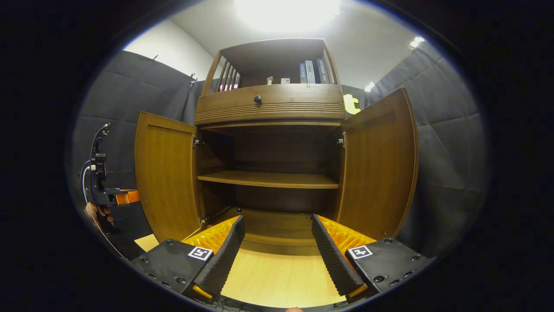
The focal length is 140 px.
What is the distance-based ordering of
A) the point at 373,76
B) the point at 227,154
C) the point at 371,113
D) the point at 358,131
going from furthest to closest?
the point at 373,76 > the point at 227,154 > the point at 358,131 > the point at 371,113

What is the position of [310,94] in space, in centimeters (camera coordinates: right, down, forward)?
(10.9, -24.3, 41.0)

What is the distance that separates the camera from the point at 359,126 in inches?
11.46

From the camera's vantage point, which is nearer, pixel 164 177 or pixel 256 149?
pixel 164 177

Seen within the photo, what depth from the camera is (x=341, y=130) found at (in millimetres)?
407

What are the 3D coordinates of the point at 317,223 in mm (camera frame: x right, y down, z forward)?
(39, 71, 119)

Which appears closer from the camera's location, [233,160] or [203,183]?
[203,183]

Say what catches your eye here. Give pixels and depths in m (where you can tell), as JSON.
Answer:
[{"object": "light wooden table", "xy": [277, 277]}, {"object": "wooden shoe cabinet", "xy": [268, 104], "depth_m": 0.428}]

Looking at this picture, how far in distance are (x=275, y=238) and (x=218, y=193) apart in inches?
15.13

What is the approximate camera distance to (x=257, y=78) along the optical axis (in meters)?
0.80

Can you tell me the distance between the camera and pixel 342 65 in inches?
48.08

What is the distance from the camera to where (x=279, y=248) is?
0.52 m

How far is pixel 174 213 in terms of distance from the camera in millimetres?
356

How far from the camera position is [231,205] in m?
0.80

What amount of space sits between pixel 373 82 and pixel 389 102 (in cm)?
156.4

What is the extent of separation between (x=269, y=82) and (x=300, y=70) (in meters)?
0.19

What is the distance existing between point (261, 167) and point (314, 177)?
0.37 meters

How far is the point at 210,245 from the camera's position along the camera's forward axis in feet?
0.25
